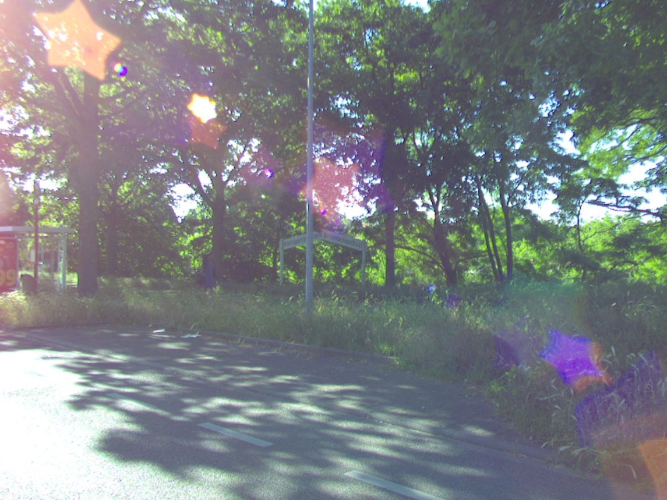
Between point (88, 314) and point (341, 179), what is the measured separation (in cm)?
773

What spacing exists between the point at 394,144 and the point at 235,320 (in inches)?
315

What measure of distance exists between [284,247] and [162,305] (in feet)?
35.9

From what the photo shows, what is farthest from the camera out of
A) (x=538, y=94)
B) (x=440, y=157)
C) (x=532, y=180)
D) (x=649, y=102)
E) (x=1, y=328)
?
(x=532, y=180)

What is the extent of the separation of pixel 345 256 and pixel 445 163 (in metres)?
11.9

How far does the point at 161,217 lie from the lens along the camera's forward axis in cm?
3587

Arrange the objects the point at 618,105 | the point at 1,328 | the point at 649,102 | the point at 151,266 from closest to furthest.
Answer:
1. the point at 618,105
2. the point at 649,102
3. the point at 1,328
4. the point at 151,266

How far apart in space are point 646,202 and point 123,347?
22.7m

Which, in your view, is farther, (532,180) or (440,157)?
(532,180)

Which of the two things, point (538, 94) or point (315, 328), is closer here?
point (538, 94)

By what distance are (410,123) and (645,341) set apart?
10.7 m

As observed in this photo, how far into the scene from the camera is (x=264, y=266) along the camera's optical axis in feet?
92.5

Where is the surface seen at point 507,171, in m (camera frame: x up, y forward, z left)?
(2.14, 15.87, -4.85)

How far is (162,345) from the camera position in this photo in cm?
1062

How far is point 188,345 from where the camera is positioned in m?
10.4

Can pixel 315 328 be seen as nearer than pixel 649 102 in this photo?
No

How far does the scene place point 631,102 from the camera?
7733 mm

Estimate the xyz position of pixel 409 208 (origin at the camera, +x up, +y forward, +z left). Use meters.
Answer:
(1.55, 21.99, -2.93)

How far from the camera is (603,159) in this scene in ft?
79.3

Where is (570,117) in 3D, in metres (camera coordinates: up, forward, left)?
(2.57, 11.26, -4.73)

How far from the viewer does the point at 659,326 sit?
558 centimetres

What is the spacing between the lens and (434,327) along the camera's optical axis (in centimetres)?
767

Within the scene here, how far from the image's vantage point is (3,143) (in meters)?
25.9
